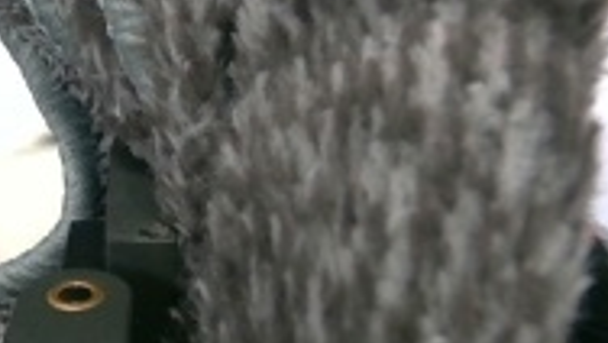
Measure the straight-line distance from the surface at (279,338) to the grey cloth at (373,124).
around 2.2 centimeters

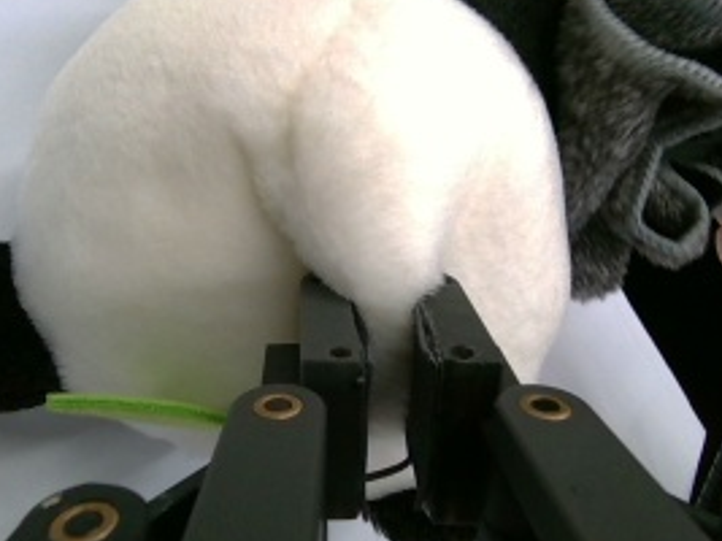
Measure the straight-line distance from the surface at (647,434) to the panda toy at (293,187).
around 42.6 centimeters

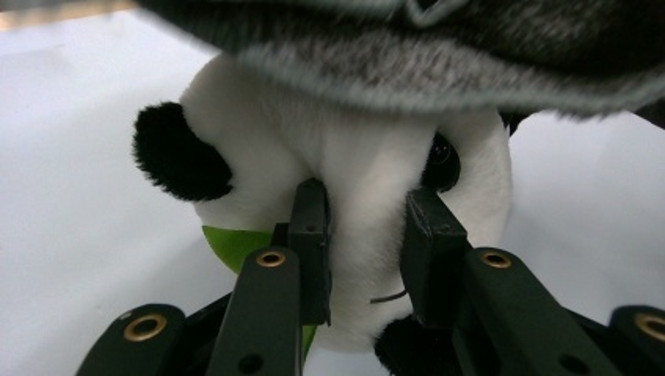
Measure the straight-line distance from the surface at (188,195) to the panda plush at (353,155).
around 5.1 centimeters

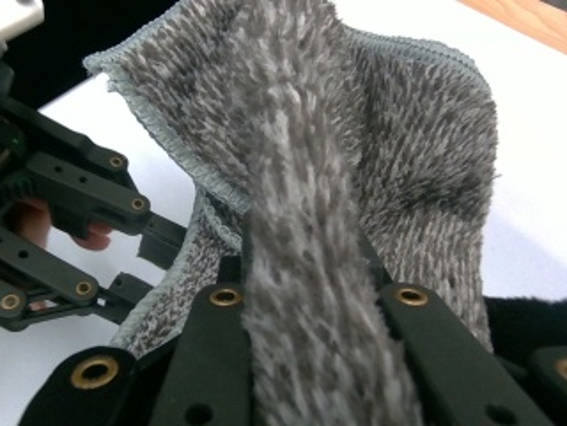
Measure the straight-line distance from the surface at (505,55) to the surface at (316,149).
around 31.8 centimeters

